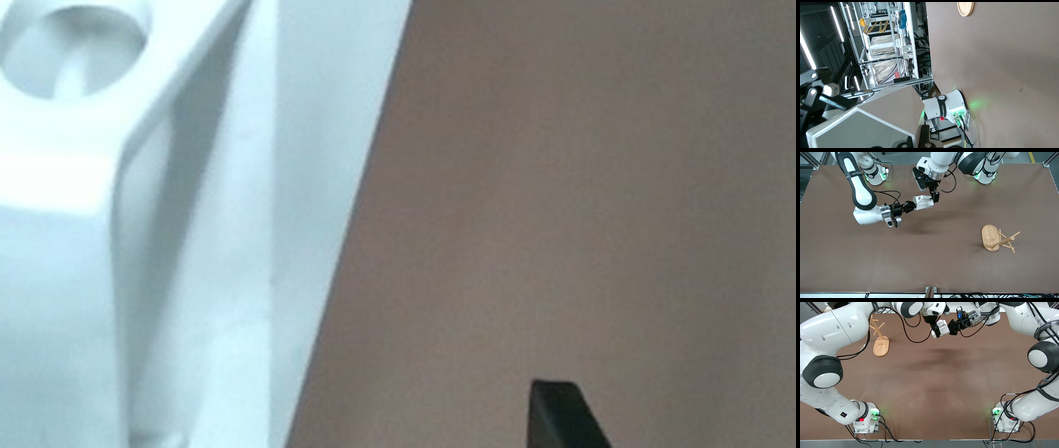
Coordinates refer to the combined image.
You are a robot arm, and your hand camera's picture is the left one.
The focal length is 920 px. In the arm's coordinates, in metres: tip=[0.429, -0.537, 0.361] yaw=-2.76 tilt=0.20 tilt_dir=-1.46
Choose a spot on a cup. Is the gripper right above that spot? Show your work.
Cup: at (171, 248)
Going straight down, the gripper lands at: (261, 399)
Error right in the picture ≈ -0.016 m
Error up in the picture ≈ 0.032 m
Picture right, in the arm's axes = (cos(yaw), sin(yaw)) = (cos(-2.76), sin(-2.76)) = (-0.928, -0.372)
Picture up, in the arm's axes = (-sin(yaw), cos(yaw)) = (0.372, -0.928)
Move = error right × picture right + error up × picture up = -0.016 × (-0.928, -0.372) + 0.032 × (0.372, -0.928) = (0.027, -0.024) m
Goal = tip + move = (0.429, -0.537) + (0.027, -0.024) = (0.456, -0.561) m
Length of the move = √(0.027² + (-0.024)²) = 0.036 m
Lined up (within 0.02 m)? 0.036 ≥ 0.02, so no
